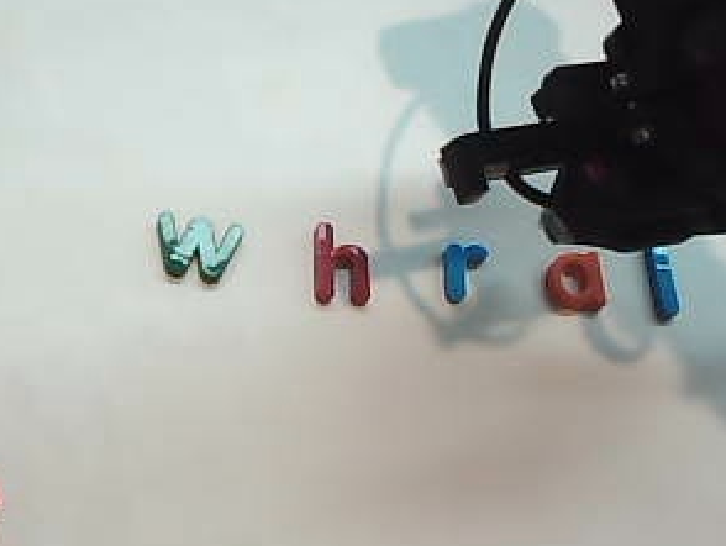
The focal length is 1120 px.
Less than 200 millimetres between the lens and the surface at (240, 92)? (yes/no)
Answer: No.
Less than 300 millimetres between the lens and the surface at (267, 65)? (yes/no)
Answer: No.
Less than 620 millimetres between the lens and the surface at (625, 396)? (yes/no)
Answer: Yes.
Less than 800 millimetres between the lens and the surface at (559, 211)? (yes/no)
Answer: Yes.
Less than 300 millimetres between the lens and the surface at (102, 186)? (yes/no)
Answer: No.
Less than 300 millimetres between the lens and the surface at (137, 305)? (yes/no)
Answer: No.
